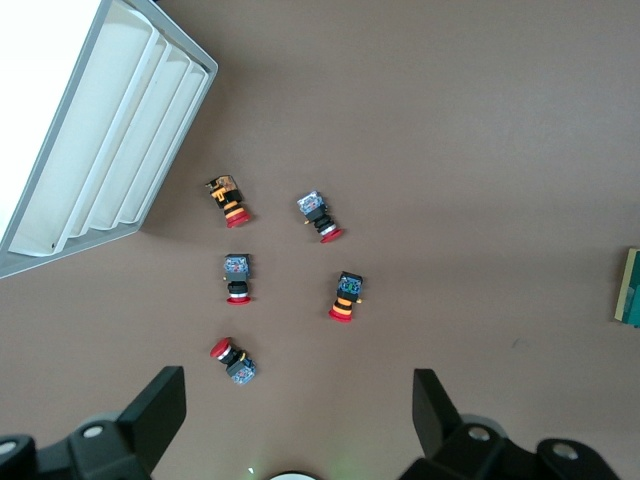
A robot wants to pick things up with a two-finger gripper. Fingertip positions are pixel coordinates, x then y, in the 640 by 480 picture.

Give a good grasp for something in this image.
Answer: [[222, 276], [255, 277]]

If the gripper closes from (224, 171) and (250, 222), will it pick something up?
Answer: Yes

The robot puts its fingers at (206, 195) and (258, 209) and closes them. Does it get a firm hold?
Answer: Yes

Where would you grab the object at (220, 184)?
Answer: [[216, 207], [245, 192]]

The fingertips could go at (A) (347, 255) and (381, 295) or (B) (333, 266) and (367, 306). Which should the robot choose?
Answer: B

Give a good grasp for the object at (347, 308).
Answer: [[329, 290], [366, 301]]

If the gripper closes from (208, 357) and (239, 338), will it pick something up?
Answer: Yes

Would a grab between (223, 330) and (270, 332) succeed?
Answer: No

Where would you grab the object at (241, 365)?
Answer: [[223, 368], [249, 349]]

